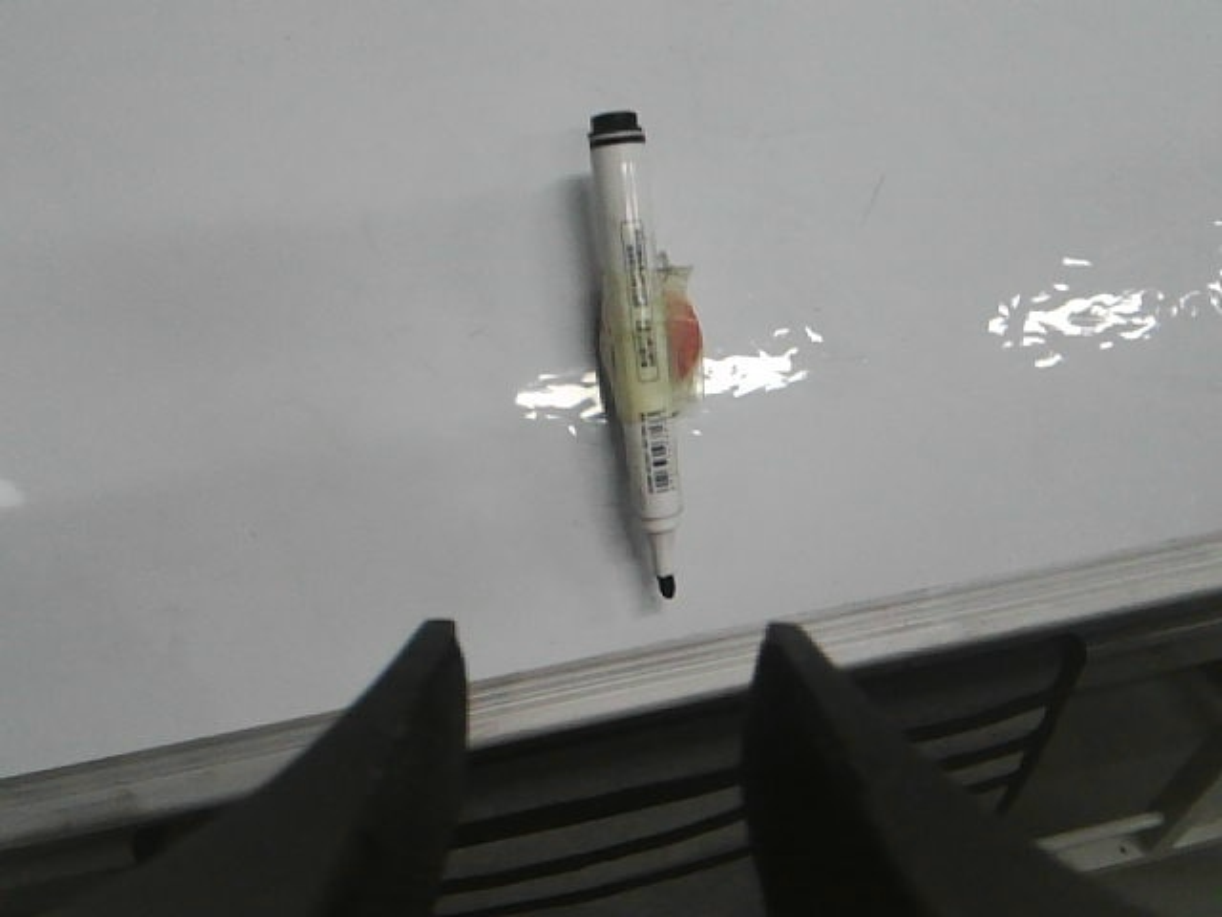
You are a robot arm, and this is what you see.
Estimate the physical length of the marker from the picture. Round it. Judging from the image, the marker is about 12 cm long.
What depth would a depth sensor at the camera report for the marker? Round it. Relative to the camera, the marker sits at a depth of 26 cm.
